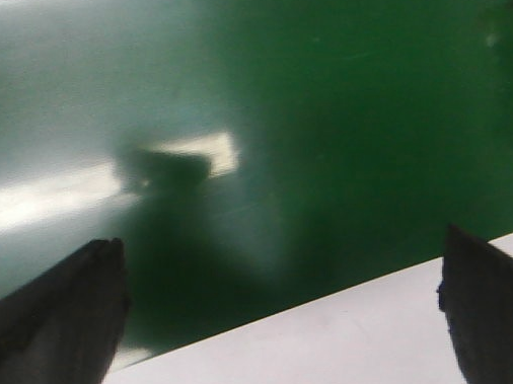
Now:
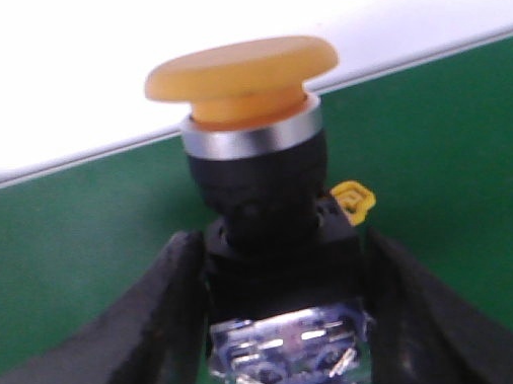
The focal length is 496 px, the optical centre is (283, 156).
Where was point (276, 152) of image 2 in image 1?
moved
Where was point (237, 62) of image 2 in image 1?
moved
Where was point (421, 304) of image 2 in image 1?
on the gripper
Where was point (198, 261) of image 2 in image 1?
on the gripper
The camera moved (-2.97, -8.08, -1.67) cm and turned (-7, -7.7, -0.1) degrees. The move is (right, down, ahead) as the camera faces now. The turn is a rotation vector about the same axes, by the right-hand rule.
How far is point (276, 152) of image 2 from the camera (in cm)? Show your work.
In image 1: it moved, so can't triangulate
Estimated depth ≈ 9.9 cm
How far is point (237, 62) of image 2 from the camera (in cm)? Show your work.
In image 1: it moved, so can't triangulate
Estimated depth ≈ 9.6 cm
